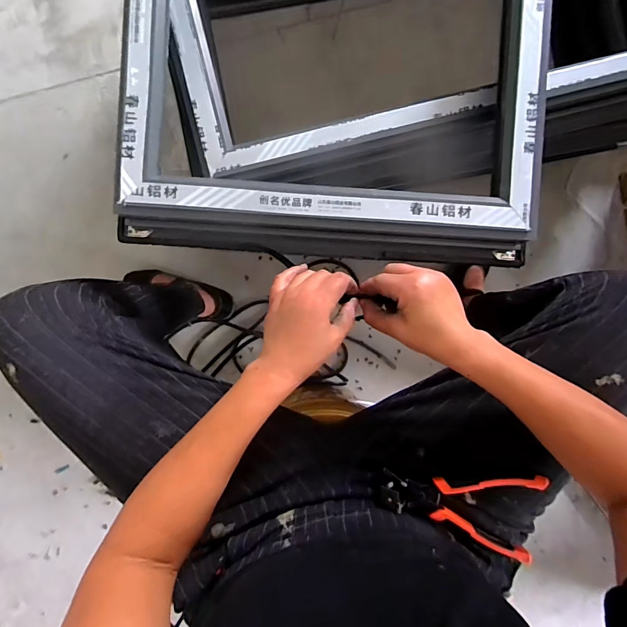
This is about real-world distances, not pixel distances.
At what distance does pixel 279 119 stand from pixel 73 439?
859 mm

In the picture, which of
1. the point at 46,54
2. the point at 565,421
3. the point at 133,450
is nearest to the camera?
the point at 565,421

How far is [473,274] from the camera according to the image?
0.832m

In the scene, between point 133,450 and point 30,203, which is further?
point 30,203

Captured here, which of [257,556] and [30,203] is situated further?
[30,203]

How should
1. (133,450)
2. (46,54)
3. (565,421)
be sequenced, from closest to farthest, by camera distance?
(565,421), (133,450), (46,54)

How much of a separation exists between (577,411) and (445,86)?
34.60 inches

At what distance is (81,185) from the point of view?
0.937 m

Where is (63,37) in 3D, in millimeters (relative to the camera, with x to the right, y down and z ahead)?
(-583, -644, 917)

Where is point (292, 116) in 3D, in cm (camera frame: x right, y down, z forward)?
(-5.4, -49.9, 99.8)

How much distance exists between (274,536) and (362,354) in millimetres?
574

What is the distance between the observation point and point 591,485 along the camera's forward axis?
362 millimetres

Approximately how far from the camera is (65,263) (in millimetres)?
939

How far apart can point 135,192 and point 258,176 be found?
0.534 ft

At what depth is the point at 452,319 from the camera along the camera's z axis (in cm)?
38.8

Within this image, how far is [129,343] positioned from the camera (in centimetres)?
46.4

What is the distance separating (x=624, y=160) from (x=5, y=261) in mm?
1487

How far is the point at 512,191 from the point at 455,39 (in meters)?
0.673

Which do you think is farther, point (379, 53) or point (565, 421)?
point (379, 53)

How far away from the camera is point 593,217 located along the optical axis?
3.080 feet

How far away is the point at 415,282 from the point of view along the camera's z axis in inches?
15.20

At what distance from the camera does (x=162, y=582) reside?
33.3cm

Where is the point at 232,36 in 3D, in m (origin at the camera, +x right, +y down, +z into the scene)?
(-0.182, -0.624, 0.887)
